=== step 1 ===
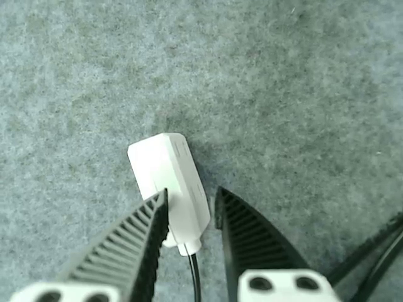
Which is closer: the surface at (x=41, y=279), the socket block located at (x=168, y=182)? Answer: The socket block located at (x=168, y=182), it seems.
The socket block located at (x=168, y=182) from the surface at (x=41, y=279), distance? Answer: Close to 9.3 centimetres.
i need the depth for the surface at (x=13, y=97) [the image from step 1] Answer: The camera is 15.8 centimetres from the surface at (x=13, y=97).
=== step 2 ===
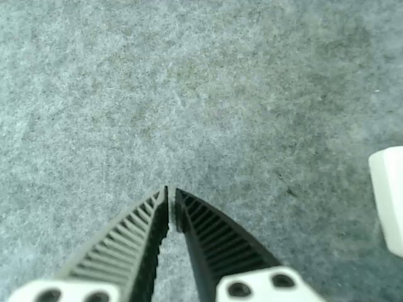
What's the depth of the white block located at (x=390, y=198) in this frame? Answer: About 12.6 centimetres.
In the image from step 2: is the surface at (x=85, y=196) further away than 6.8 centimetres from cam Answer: yep
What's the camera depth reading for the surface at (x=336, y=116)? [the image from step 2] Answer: About 15.2 centimetres.
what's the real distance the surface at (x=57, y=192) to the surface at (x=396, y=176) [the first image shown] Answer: Roughly 17.6 centimetres.
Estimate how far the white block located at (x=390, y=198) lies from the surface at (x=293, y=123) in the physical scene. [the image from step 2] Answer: About 5.7 centimetres apart.
